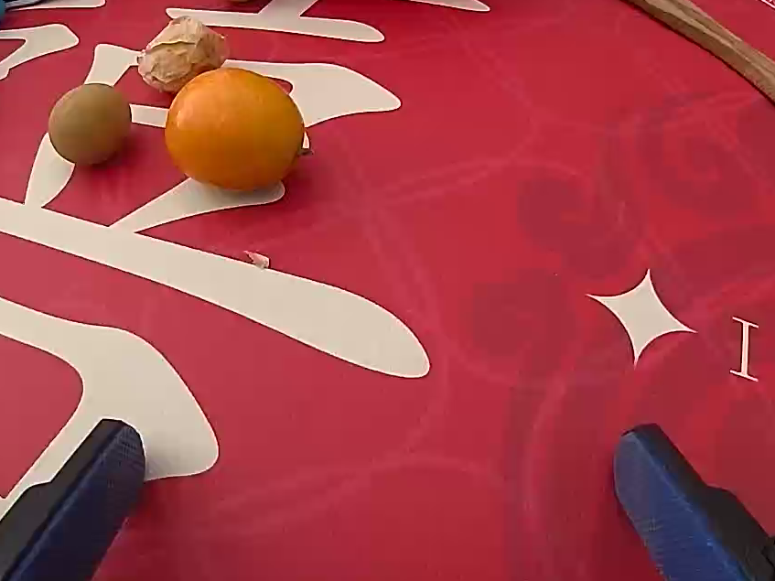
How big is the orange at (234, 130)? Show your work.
Actual span ≈ 3.1 cm
Edge pixels: (219, 187), (250, 72)
Apparent span = √((250 - 219)² + (187 - 72)²) = 119 px
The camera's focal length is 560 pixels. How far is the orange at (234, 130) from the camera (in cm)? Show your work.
Distance from the camera = focal length × actual span / apparent span = 560 × 3.1 / 119 = 14.6 cm
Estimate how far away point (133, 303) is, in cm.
13.3
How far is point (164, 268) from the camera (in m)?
0.139
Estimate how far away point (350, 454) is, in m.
0.112
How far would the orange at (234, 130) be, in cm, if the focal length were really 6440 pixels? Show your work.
Distance from the camera = focal length × actual span / apparent span = 6440 × 3.1 / 119 = 167.8 cm
